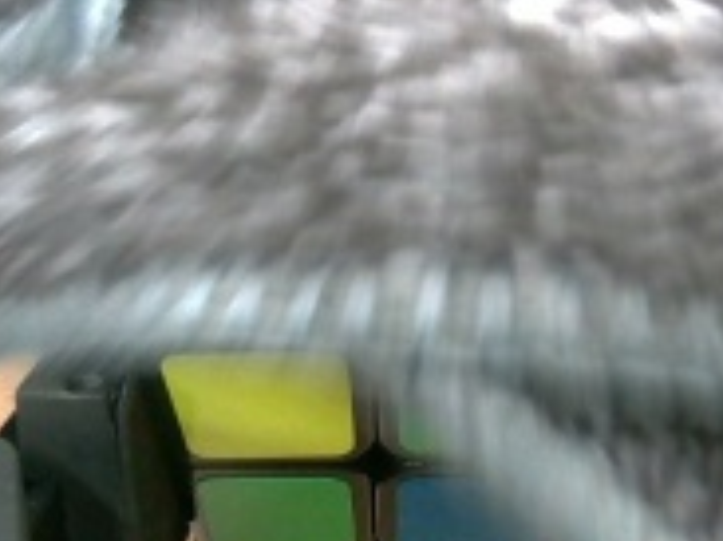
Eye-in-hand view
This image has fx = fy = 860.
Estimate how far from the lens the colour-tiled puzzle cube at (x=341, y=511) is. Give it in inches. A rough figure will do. 3 in
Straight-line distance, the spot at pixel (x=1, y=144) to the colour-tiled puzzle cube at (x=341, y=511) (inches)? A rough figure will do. 2 in
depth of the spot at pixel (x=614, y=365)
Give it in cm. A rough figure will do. 7 cm
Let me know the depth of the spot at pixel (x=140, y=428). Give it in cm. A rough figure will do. 8 cm
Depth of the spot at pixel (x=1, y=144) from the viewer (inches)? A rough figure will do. 3 in
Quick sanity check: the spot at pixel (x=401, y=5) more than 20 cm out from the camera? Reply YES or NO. NO
